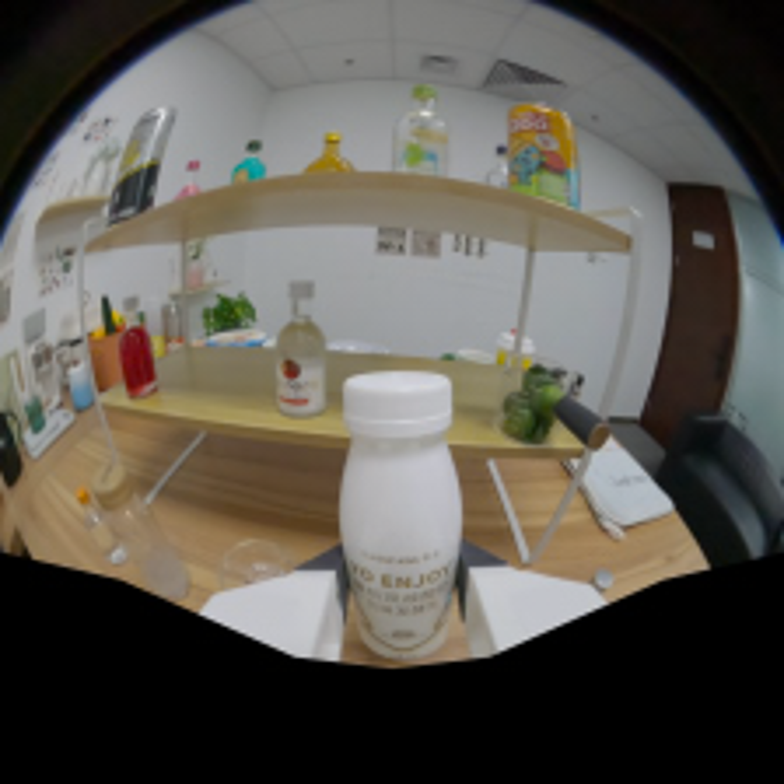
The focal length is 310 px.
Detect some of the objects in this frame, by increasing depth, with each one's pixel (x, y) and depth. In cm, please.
1. clear drinking glass: [250, 561]; 20.3 cm
2. teal bottle: [250, 169]; 23.2 cm
3. yellow glass bottle: [330, 159]; 23.5 cm
4. wooden two-tier shelf: [229, 390]; 25.8 cm
5. white notebook: [614, 484]; 36.9 cm

